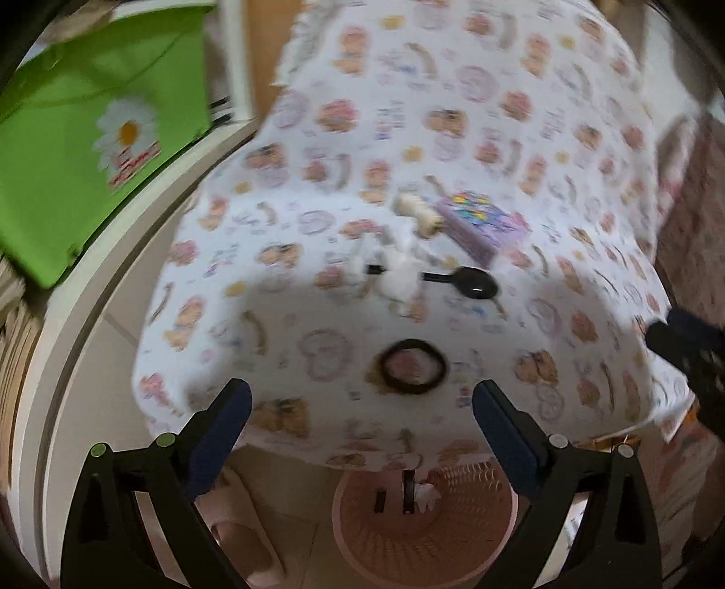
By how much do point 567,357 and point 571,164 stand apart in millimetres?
209

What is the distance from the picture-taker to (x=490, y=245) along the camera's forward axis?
19.4 centimetres

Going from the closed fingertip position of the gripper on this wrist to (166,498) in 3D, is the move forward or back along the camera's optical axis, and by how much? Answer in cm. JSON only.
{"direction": "back", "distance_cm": 9.0}

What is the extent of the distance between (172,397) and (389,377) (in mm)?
142

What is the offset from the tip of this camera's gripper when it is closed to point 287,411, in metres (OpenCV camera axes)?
(-0.041, 0.026, 0.014)

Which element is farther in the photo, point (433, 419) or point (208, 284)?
point (208, 284)

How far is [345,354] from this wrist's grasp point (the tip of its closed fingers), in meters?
0.038

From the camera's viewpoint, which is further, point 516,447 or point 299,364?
point 299,364

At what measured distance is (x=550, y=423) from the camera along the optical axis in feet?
0.440

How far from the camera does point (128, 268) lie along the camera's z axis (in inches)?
9.43

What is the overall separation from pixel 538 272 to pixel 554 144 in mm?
139

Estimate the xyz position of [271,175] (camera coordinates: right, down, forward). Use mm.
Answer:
(-82, -117, 229)

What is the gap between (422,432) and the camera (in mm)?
138

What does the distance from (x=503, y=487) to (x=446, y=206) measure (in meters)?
0.371

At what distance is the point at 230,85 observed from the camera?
0.340 meters

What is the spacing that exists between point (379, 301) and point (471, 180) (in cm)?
16.1

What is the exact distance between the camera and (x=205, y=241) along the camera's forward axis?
0.229m

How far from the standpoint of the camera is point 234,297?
191 millimetres

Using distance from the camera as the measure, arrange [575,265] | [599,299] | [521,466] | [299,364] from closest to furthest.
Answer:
[521,466], [299,364], [599,299], [575,265]

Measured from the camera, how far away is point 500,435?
3.11 inches

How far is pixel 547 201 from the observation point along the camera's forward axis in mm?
244

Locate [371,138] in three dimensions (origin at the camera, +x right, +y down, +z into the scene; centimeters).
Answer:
(1.0, -14.3, 21.4)

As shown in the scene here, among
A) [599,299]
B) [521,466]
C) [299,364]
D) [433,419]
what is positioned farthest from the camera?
[599,299]

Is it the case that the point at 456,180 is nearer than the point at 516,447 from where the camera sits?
No

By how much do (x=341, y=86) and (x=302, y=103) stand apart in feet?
0.112

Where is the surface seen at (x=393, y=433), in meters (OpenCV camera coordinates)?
(0.018, 0.071, 0.138)

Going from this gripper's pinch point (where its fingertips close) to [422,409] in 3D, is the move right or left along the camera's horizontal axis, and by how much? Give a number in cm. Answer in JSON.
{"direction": "right", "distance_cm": 3.5}
